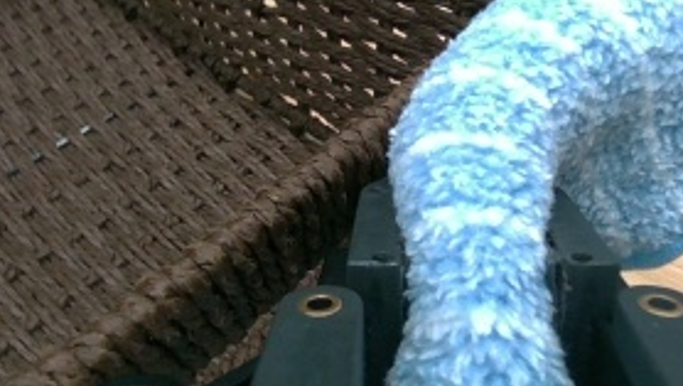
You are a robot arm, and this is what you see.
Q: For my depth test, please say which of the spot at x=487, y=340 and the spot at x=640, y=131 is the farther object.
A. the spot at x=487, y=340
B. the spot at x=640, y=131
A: B.
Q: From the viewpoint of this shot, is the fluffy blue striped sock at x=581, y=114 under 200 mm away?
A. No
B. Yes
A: B.
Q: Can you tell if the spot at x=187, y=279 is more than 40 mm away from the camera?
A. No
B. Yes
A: B.
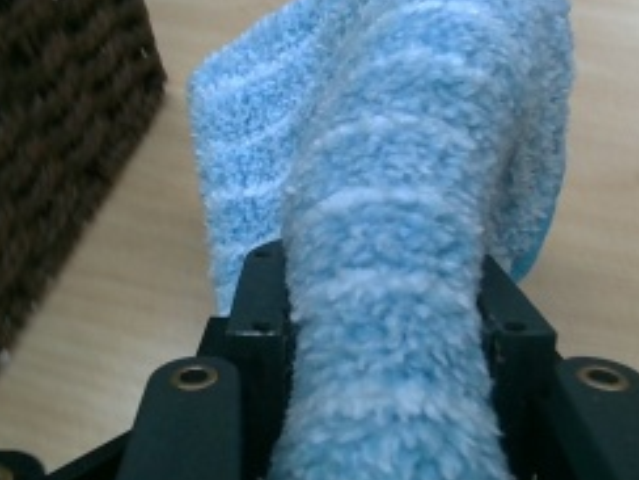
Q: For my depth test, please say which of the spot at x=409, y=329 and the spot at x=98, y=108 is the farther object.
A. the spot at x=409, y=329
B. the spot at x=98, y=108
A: B.
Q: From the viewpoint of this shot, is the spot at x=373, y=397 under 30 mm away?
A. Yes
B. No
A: B.
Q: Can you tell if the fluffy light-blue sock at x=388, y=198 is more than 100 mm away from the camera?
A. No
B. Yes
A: A.
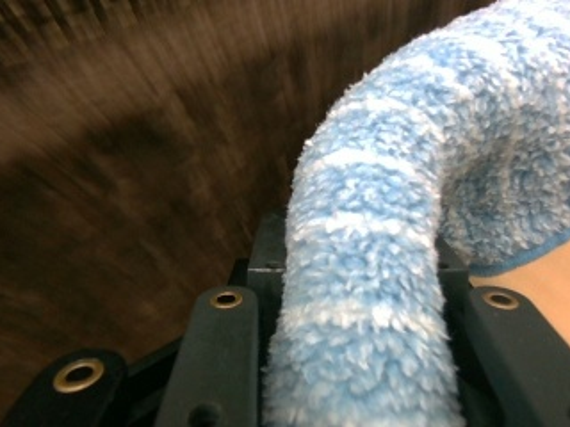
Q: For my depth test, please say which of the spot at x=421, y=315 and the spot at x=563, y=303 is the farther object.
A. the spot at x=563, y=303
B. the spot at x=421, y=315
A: A.
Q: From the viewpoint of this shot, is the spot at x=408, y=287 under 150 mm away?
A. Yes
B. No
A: A.
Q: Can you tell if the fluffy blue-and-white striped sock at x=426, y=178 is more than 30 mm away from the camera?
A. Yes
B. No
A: A.
